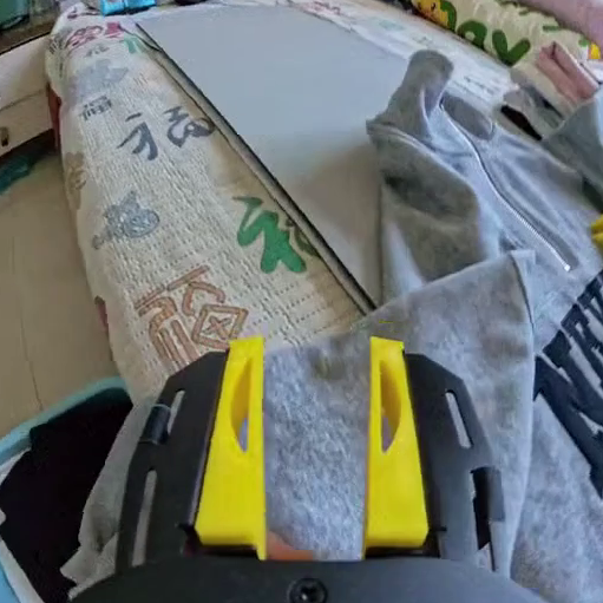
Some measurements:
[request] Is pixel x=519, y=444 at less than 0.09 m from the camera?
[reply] No
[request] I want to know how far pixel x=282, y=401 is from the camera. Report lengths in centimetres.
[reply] About 20.0 cm
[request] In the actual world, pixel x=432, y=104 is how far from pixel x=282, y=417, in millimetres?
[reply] About 323 mm
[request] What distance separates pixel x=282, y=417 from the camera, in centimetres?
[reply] About 19.5 cm
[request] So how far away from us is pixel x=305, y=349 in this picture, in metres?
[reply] About 0.220 m
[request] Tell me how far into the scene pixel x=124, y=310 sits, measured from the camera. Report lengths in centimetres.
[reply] About 25.0 cm
